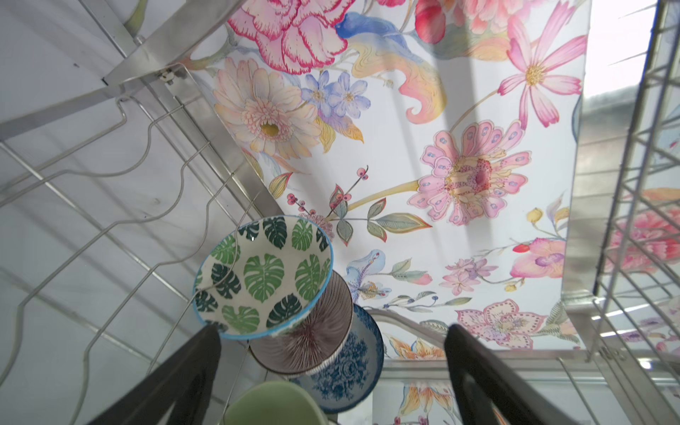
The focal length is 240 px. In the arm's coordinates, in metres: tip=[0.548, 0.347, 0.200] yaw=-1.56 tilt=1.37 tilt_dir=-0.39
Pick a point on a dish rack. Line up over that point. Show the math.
Dish rack: pixel (157, 80)
Going straight down, the gripper lands at: (91, 364)
Offset right in the image ≈ -0.072 m (measured in the arm's xy plane; from this camera angle, the point appears right of the landing spot)
Offset up in the image ≈ 0.184 m
Image right, in the arm's axes = (cos(yaw), sin(yaw)) = (cos(-1.56), sin(-1.56)) = (0.011, -1.000)
Image up, in the arm's axes = (-sin(yaw), cos(yaw)) = (1.000, 0.011)
Move = offset right × image right + offset up × image up = -0.072 × (0.011, -1.000) + 0.184 × (1.000, 0.011) = (0.183, 0.074) m
Target = tip + move = (0.548, 0.347) + (0.183, 0.074) = (0.731, 0.421) m
Length of the move = √(0.183² + 0.074²) = 0.197 m
Lined up before the move (within 0.02 m)? 0.197 ≥ 0.02, so no
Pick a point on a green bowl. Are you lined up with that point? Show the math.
Green bowl: pixel (277, 403)
Going straight down, the gripper lands at: (91, 364)
Offset right in the image ≈ 0.098 m
Offset up in the image ≈ -0.021 m
Image right, in the arm's axes = (cos(yaw), sin(yaw)) = (cos(-1.56), sin(-1.56)) = (0.011, -1.000)
Image up, in the arm's axes = (-sin(yaw), cos(yaw)) = (1.000, 0.011)
Move = offset right × image right + offset up × image up = 0.098 × (0.011, -1.000) + (-0.021) × (1.000, 0.011) = (-0.020, -0.098) m
Target = tip + move = (0.548, 0.347) + (-0.020, -0.098) = (0.528, 0.249) m
Length of the move = √((-0.020)² + (-0.098)²) = 0.100 m
Lined up (within 0.02 m)? 0.100 ≥ 0.02, so no
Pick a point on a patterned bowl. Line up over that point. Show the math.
Patterned bowl: pixel (260, 297)
Going straight down, the gripper lands at: (91, 364)
Offset right in the image ≈ 0.089 m
Offset up in the image ≈ 0.057 m
Image right, in the arm's axes = (cos(yaw), sin(yaw)) = (cos(-1.56), sin(-1.56)) = (0.011, -1.000)
Image up, in the arm's axes = (-sin(yaw), cos(yaw)) = (1.000, 0.011)
Move = offset right × image right + offset up × image up = 0.089 × (0.011, -1.000) + 0.057 × (1.000, 0.011) = (0.058, -0.088) m
Target = tip + move = (0.548, 0.347) + (0.058, -0.088) = (0.606, 0.259) m
Length of the move = √(0.058² + (-0.088)²) = 0.105 m
Lined up before the move (within 0.02 m)? 0.105 ≥ 0.02, so no
